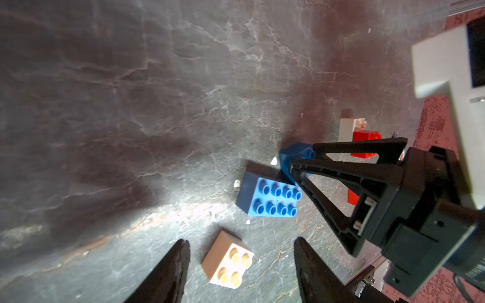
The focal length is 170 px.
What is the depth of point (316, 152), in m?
0.193
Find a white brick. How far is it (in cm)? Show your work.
Position in the image: (228, 259)
Opposite edges: (209, 251), (244, 272)
Size in pixels = √((244 − 209)² + (272 − 251)²) = 41 px
Real size ≈ 3.6 cm
Distance = focal length × real size ÷ size in pixels = 170 × 3.6 ÷ 41 = 14.9 cm
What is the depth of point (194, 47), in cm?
11.4
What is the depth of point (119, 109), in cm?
9.6
